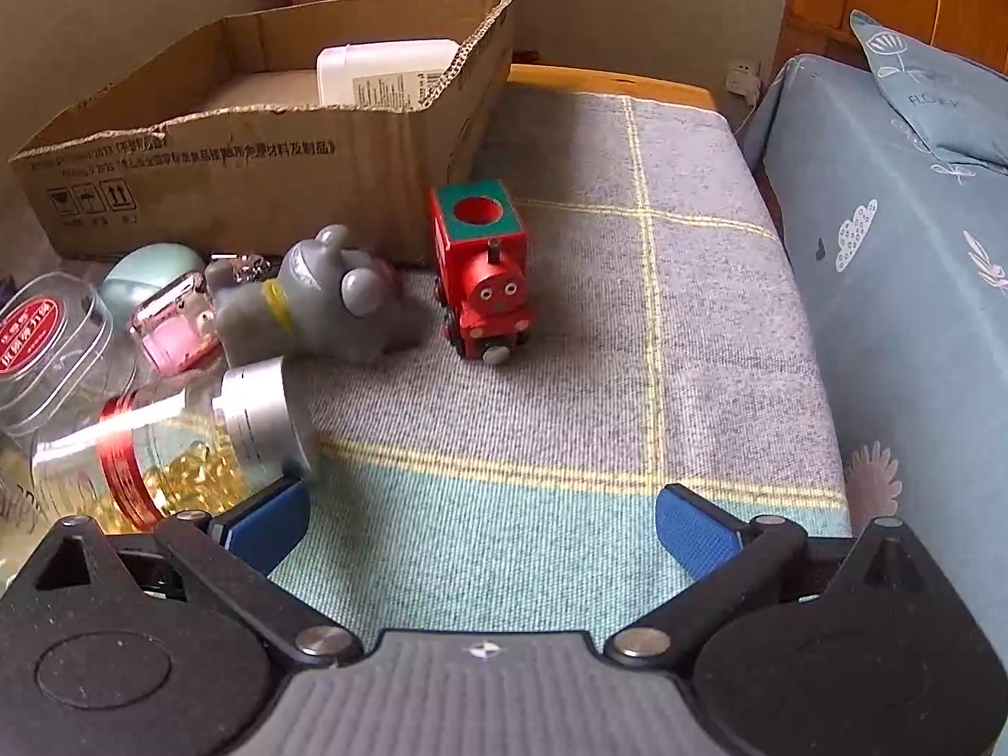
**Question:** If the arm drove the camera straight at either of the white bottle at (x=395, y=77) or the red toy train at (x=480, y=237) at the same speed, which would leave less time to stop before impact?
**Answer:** the red toy train

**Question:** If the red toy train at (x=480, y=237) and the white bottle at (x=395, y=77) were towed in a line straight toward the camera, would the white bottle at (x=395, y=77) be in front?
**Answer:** no

